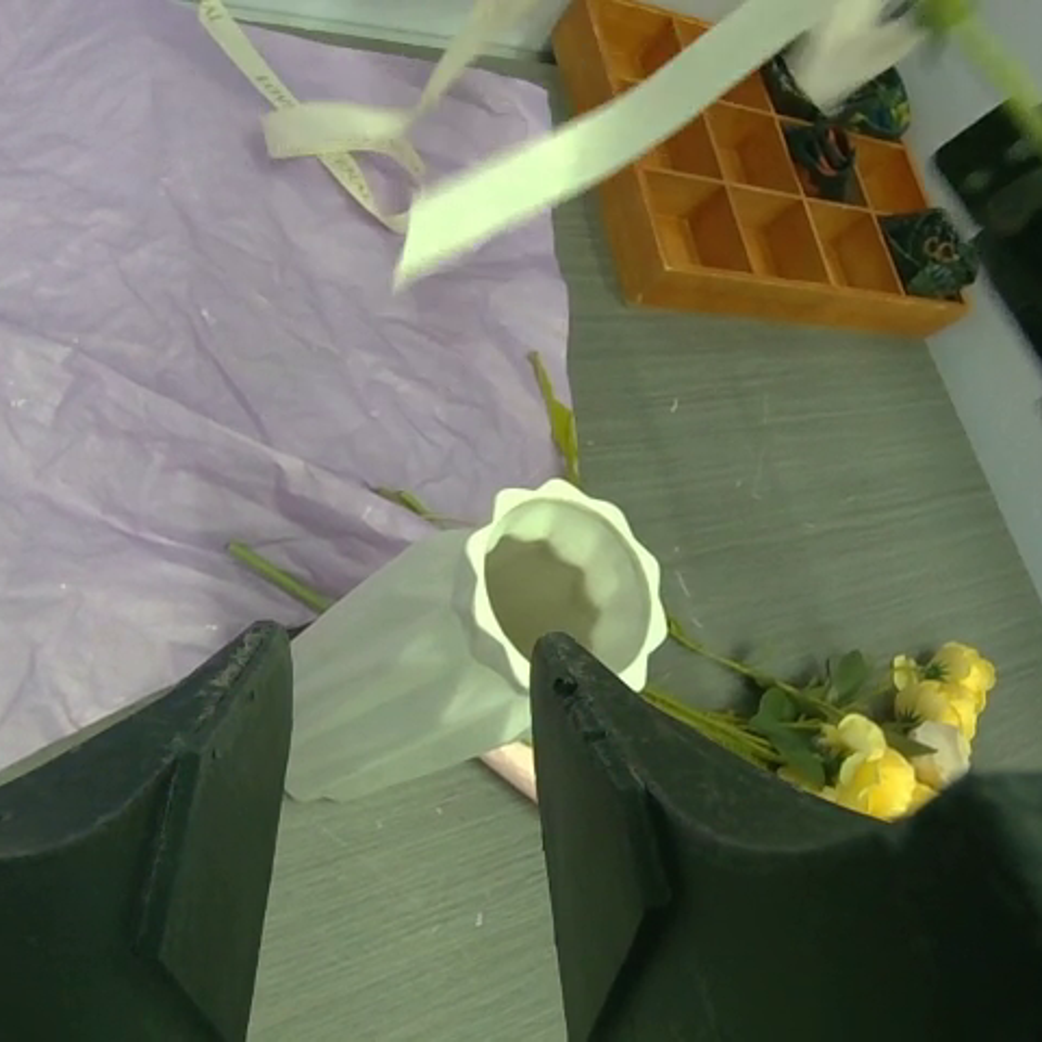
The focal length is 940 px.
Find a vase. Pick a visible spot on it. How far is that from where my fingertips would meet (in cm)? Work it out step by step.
Where the fingertips would meet: pixel (405, 639), depth ≈ 14.9 cm
Vase: pixel (411, 656), depth ≈ 30.6 cm
Forward = object depth - fingertip depth = 30.6 - 14.9 = 15.7 cm
Right of the fingertips ≈ -0.1 cm
Down from the fingertips ≈ 2.4 cm
Distance = √(forward² + right² + down²) = √(15.7² + (-0.1)² + 2.4²) = 15.9 cm
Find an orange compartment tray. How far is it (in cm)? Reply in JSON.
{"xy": [730, 248], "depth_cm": 72.0}
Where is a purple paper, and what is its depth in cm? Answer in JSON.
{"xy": [16, 352], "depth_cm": 43.9}
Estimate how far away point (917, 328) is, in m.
0.817
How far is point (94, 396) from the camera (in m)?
0.449
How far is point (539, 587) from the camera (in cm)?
31.8
